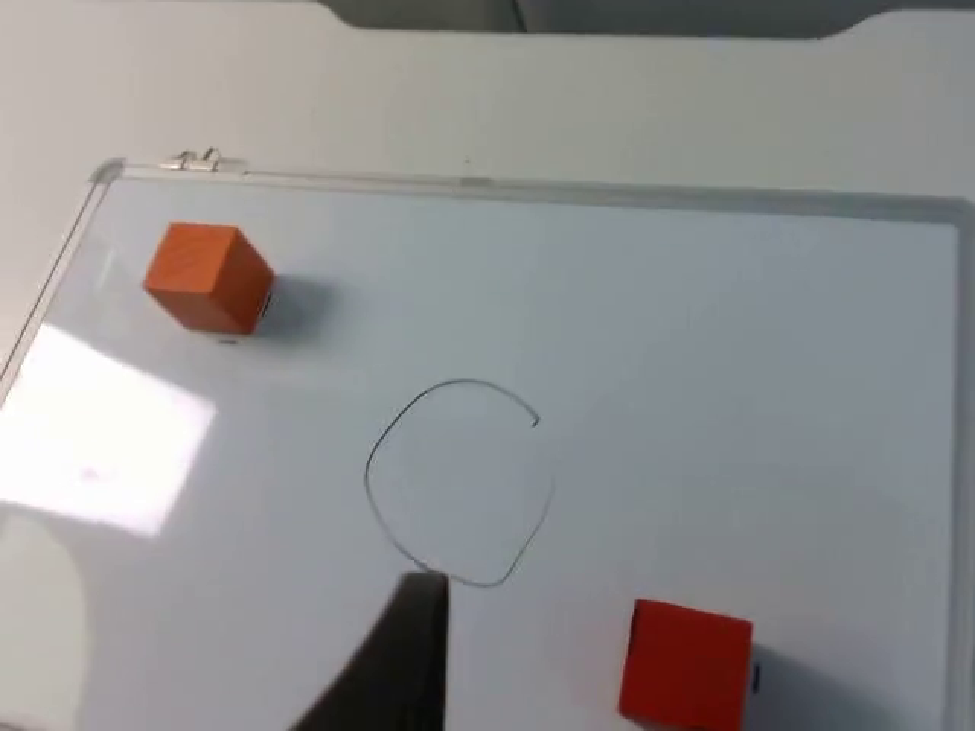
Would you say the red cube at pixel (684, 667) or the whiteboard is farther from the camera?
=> The whiteboard.
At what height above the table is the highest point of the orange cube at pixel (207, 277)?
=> 59 mm.
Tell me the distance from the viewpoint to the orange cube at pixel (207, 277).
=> 552 mm.
